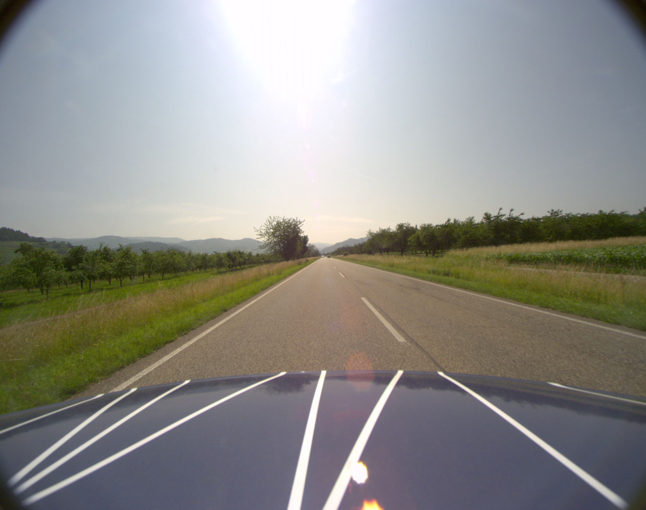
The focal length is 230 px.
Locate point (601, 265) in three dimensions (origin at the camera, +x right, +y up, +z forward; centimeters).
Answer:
(1702, -46, 1394)

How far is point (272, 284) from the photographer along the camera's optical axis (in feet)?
44.0

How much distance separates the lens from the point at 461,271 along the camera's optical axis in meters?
14.3

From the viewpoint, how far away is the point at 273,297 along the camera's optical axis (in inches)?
371

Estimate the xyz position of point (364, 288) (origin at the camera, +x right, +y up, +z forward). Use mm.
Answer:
(1976, -1492, 11068)

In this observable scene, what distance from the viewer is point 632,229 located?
171ft

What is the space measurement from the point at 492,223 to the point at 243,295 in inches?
1789

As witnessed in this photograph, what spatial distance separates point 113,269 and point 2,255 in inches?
395

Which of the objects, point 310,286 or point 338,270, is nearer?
point 310,286

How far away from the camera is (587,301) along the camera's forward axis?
6.58 m

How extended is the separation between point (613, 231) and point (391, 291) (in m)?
75.5

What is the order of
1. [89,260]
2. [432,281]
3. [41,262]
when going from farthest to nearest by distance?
1. [89,260]
2. [41,262]
3. [432,281]

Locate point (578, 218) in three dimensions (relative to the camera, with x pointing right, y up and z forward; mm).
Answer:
(56023, 8678, 50009)

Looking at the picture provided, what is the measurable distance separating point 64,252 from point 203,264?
968 inches

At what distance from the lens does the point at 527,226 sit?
4452cm

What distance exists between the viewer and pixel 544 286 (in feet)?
26.5

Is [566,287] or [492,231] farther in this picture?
[492,231]

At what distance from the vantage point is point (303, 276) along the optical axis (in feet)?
59.8

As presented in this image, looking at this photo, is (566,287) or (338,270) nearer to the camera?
(566,287)

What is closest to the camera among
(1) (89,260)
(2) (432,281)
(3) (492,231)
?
(2) (432,281)

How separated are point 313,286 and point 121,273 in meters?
29.1

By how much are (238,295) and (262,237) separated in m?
42.6

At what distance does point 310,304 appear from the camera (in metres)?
7.86
